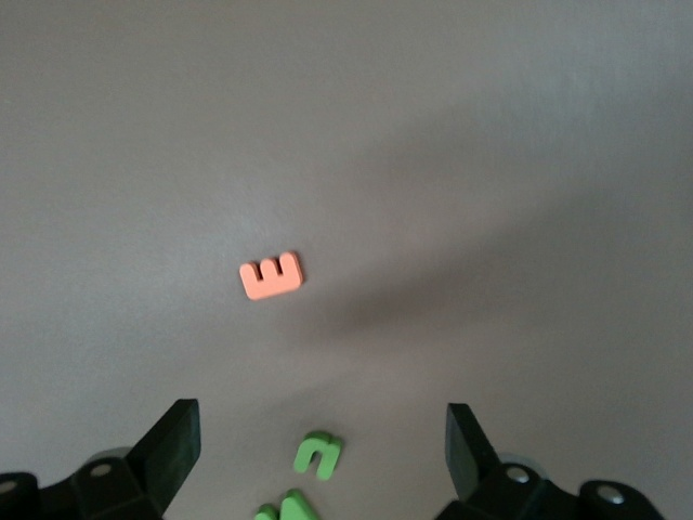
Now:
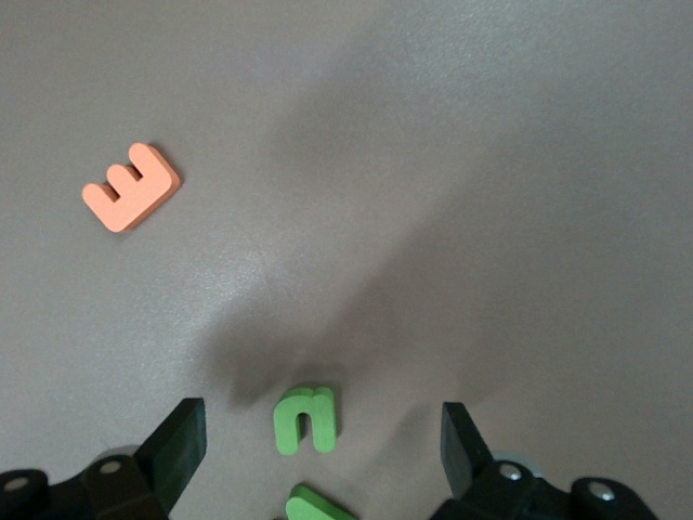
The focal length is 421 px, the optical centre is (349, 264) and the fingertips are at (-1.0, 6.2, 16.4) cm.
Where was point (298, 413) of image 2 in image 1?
[315, 450]
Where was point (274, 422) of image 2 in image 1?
[298, 450]
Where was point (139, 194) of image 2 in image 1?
[275, 282]
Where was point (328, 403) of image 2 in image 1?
[336, 451]
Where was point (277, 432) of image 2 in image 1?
[297, 457]
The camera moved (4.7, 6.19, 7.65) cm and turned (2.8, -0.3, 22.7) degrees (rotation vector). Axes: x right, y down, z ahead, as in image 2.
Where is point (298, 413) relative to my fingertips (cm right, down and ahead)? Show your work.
Same point in image 1: (315, 450)
Lens distortion: small
Corrected for the turn = (315, 450) rotated by (-2.8, 0.3, -22.7) degrees = (397, 473)
Shift in x = 397 - 298 = 99 px
Pixels from centre = 397 - 349 = 48 px
Depth = (focal length × move right - pixels from centre × move ahead) / shift = (421 × 4.7 - 48 × 7.65) / 99 = (1978.7 - 367.2) / 99 = 1611.5 / 99 = 16.3 cm
Right of the camera = (x - centre x) × depth / focal length = (298 - 349) × 16.3 / 421 = -2.0 cm
Down from the camera = (y - centre y) × depth / focal length = (413 - 264) × 16.3 / 421 = 5.8 cm
From the fingertips = (right, down, depth) - fingertips = (-2.0, 5.8, 16.3) - (-1.0, 6.2, 16.4) = (-1.0, -0.4, -0.1) cm
Would the fingertips close on that exact spot? yes
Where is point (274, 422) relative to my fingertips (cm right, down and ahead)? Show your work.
Same point in image 1: (298, 450)
Lens distortion: small
Corrected for the turn = (298, 450) rotated by (-2.8, 0.3, -22.7) degrees = (381, 480)
Shift in x = 381 - 274 = 107 px
Pixels from centre = 381 - 349 = 32 px
Depth = (focal length × move right - pixels from centre × move ahead) / shift = (421 × 4.7 - 32 × 7.65) / 107 = (1978.7 - 244.8) / 107 = 1733.9 / 107 = 16.2 cm
Right of the camera = (x - centre x) × depth / focal length = (274 - 349) × 16.2 / 421 = -2.9 cm
Down from the camera = (y - centre y) × depth / focal length = (422 - 264) × 16.2 / 421 = 6.1 cm
From the fingertips = (right, down, depth) - fingertips = (-2.9, 6.1, 16.2) - (-1.0, 6.2, 16.4) = (-1.9, -0.1, -0.2) cm
Would the fingertips close on that exact spot? yes
